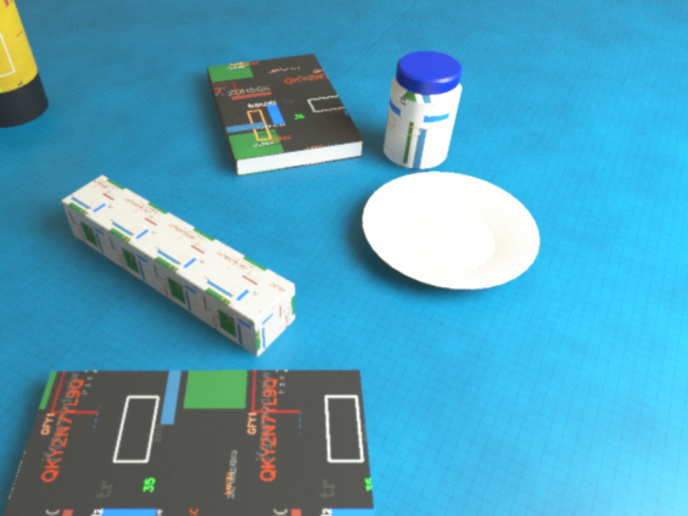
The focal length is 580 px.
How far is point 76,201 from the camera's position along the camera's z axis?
0.451 metres

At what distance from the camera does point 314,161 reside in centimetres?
56.7

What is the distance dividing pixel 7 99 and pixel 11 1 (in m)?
0.094

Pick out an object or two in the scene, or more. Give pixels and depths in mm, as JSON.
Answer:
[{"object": "book", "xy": [281, 115], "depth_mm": 591}, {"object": "jar", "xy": [421, 108], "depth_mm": 516}, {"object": "plate", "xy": [451, 230], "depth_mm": 505}]

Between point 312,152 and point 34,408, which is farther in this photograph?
point 312,152

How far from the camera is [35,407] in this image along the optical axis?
1.198 feet

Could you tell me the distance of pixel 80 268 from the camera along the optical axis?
1.489 ft

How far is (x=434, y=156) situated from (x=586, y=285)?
0.176 meters

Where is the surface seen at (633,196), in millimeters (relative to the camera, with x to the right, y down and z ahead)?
(261, -56, 557)

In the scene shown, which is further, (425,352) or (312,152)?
(312,152)

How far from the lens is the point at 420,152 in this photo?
54.8cm

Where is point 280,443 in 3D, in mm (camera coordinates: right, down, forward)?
(-38, 112, 346)

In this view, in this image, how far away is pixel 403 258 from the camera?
46.8cm

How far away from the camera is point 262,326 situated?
39.0cm

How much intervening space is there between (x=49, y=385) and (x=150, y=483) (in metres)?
0.102

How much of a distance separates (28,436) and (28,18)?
660 millimetres

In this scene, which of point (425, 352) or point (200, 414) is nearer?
point (200, 414)

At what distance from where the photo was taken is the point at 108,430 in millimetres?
343
